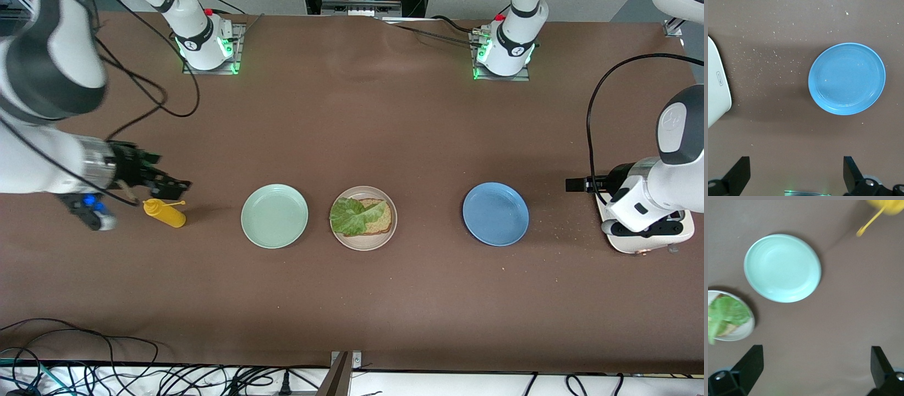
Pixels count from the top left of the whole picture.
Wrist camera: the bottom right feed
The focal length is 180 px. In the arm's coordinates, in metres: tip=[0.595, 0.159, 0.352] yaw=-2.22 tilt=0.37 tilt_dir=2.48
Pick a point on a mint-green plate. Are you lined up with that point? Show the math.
Mint-green plate: at (782, 268)
Going straight down, the gripper lands at: (826, 242)
Error right in the picture ~ -0.125 m
Error up in the picture ~ -0.071 m
Picture right, in the arm's axes = (cos(yaw), sin(yaw)) = (cos(-2.22), sin(-2.22)) = (-0.605, -0.797)
Picture up, in the arm's axes = (-sin(yaw), cos(yaw)) = (0.797, -0.605)
Move = error right * picture right + error up * picture up = -0.125 * (-0.605, -0.797) + (-0.071) * (0.797, -0.605) = (0.019, 0.143) m
Goal = tip + move = (0.595, 0.159) + (0.019, 0.143) = (0.614, 0.302) m
Length of the move = sqrt(0.019**2 + 0.143**2) = 0.144 m
Lined up (within 0.02 m)? 0.144 >= 0.02, so no
